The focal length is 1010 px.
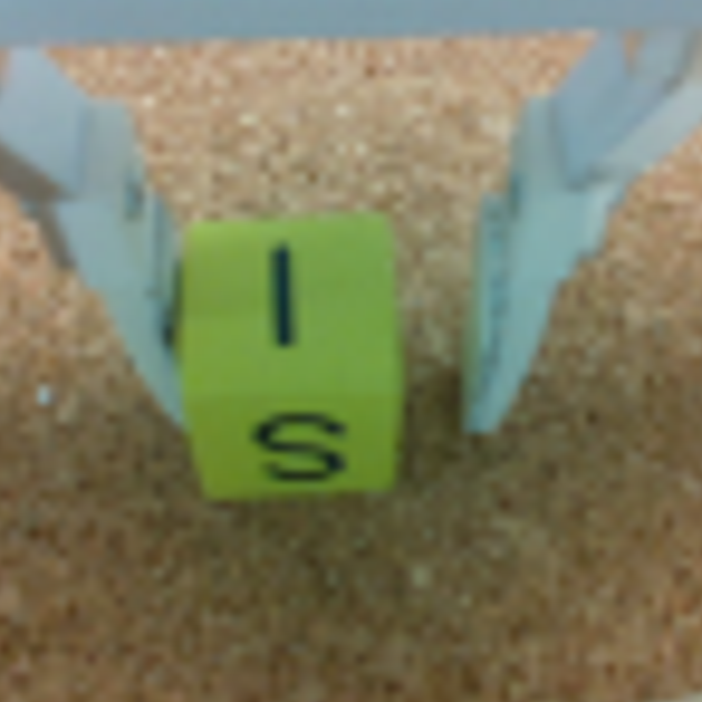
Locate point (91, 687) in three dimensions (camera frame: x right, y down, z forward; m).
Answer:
(-0.041, 0.054, 0.161)

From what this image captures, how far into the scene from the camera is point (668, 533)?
6.90 inches

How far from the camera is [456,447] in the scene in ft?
0.606

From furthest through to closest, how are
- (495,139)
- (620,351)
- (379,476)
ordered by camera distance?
(495,139) > (620,351) > (379,476)

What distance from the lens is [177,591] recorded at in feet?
0.558

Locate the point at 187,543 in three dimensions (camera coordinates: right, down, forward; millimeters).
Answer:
(-28, 33, 175)

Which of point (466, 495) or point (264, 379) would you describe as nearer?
point (264, 379)

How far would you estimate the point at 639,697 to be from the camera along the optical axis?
0.160 meters

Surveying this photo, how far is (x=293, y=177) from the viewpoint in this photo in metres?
0.221

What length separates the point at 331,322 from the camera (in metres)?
0.158

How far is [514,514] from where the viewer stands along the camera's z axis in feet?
0.581

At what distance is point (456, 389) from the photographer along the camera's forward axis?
0.191 m

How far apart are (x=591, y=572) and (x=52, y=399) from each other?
10.3 cm

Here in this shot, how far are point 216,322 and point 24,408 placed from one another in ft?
0.174

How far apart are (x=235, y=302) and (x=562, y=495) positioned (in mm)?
68

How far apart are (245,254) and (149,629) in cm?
6.4

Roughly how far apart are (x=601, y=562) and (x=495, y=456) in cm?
2.6

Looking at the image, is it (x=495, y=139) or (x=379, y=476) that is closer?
(x=379, y=476)

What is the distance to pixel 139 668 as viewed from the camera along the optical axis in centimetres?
16.3

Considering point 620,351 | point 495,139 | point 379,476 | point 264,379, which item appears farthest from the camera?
point 495,139

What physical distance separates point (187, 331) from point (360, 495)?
0.148ft

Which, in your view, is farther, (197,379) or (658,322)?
(658,322)

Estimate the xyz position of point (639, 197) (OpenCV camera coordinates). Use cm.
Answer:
(6.2, -3.3, 21.8)
